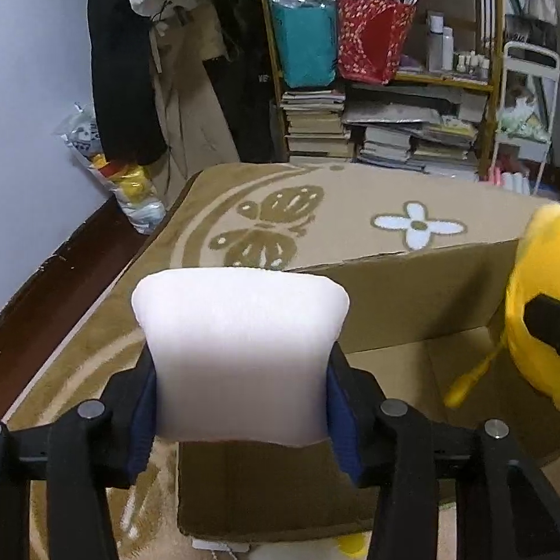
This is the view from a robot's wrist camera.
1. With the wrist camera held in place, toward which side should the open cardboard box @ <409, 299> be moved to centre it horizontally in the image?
left
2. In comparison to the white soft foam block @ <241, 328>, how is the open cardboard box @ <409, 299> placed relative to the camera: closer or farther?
farther
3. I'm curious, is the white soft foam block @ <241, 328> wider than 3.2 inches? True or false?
False
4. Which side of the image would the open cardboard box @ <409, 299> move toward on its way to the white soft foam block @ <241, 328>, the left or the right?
left
